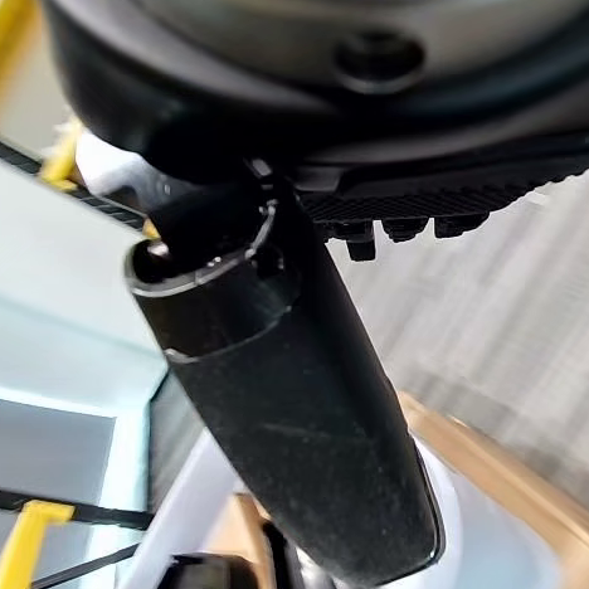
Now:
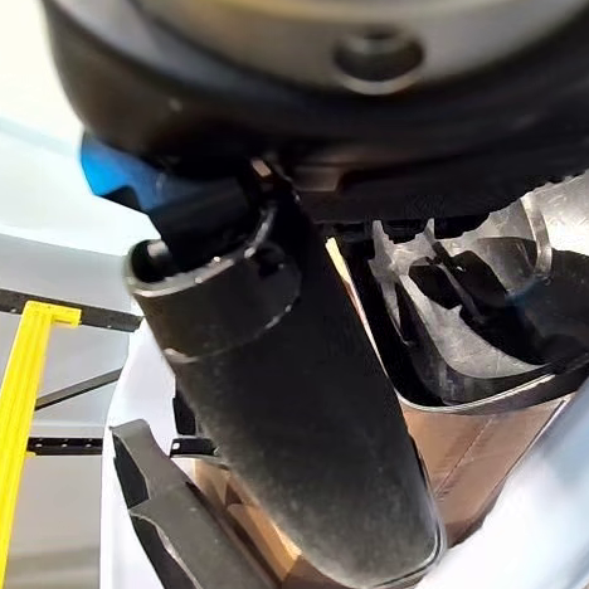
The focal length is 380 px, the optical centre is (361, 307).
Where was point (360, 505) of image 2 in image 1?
moved
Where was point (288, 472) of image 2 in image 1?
on the gripper
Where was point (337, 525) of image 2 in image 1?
moved
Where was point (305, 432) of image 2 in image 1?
on the gripper
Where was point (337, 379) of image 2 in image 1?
on the gripper
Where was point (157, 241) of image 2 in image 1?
on the gripper
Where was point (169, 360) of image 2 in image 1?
on the gripper
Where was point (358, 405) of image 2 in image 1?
on the gripper
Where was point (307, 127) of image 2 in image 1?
on the gripper
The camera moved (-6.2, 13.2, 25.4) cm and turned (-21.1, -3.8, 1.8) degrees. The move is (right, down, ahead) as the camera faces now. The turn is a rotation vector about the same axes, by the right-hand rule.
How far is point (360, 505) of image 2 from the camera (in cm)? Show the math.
In image 1: it moved, so can't triangulate
Estimated depth ≈ 8.4 cm
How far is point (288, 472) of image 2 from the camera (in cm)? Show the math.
In image 1: it moves with the camera, so can't triangulate
Estimated depth ≈ 7.8 cm
